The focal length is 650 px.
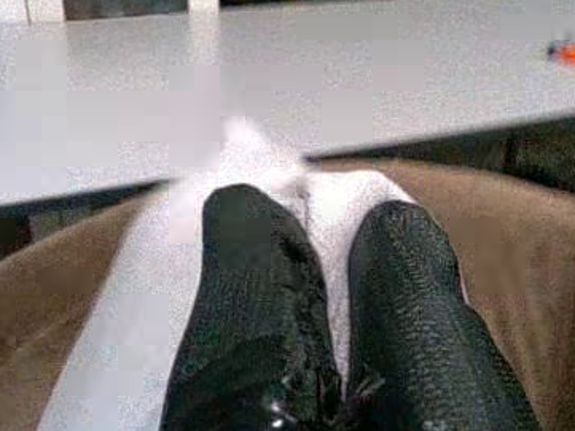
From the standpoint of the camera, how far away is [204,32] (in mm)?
1032

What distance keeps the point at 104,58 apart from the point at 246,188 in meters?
0.88

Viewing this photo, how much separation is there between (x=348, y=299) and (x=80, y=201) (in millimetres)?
529

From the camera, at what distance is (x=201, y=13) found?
3.792 feet

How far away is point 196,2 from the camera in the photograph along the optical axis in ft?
3.86

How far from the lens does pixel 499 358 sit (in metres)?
0.07

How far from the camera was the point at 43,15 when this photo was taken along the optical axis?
1.09m

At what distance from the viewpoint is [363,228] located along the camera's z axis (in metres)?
0.09

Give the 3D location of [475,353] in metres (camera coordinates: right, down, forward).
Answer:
(0.018, 0.013, 0.065)

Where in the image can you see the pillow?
[105, 360]

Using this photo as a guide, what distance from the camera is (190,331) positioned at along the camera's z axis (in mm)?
69

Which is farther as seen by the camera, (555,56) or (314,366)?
(555,56)

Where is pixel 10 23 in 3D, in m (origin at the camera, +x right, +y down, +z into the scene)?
(-0.478, -0.333, 1.076)

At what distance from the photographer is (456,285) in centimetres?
7.5

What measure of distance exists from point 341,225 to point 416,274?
0.03 m
